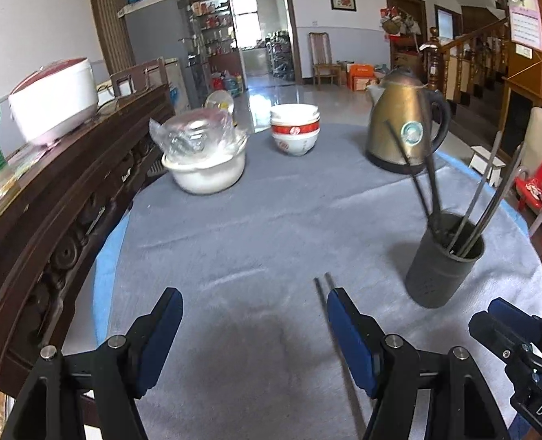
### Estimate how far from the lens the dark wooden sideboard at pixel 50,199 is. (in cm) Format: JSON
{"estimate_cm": 28.6}

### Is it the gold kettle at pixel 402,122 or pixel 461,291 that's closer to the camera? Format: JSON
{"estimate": "pixel 461,291"}

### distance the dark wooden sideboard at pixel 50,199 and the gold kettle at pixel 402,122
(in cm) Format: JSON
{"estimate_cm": 66.2}

